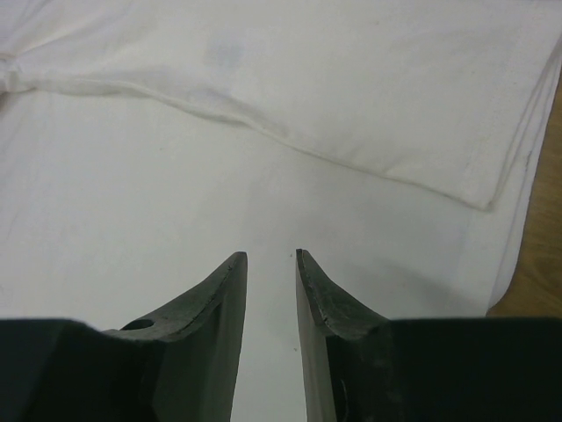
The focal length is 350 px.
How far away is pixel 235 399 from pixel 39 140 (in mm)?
288

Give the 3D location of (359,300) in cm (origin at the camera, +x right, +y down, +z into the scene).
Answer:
(4.9, 5.5, 22.2)

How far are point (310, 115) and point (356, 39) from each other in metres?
0.054

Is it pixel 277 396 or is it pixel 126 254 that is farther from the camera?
pixel 126 254

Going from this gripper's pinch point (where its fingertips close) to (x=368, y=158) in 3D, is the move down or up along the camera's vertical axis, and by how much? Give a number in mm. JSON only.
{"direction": "up", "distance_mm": 53}

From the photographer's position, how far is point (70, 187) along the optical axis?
0.307 m

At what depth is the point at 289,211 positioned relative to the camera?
236 millimetres

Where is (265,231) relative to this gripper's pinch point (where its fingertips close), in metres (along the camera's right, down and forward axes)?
(-0.007, -0.007, 0.093)

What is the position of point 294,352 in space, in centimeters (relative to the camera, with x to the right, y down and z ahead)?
(0.8, 9.6, 23.9)

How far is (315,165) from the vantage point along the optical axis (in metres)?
0.228

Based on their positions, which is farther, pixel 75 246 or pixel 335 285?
pixel 75 246

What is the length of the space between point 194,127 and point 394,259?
17.0cm

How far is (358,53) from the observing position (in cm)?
21.3

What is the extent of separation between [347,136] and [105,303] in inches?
9.67

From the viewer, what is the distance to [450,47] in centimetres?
19.6

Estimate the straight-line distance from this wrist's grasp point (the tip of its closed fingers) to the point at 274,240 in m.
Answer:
0.091

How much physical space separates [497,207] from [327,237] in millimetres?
99

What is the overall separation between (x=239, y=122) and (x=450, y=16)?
0.144m

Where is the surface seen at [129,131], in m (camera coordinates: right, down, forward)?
(-0.125, -0.067, 0.281)

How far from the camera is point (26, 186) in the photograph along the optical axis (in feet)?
1.075

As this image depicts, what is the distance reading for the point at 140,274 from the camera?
28.3 centimetres

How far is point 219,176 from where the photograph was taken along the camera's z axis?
254 millimetres

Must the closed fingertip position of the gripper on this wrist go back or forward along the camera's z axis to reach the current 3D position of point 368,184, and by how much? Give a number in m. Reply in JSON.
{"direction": "forward", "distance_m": 0.068}

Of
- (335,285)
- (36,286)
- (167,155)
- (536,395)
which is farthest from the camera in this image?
(36,286)

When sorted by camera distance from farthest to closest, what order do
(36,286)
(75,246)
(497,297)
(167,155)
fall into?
1. (36,286)
2. (75,246)
3. (167,155)
4. (497,297)

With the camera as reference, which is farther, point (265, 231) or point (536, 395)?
point (265, 231)

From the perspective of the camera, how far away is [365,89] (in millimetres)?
213
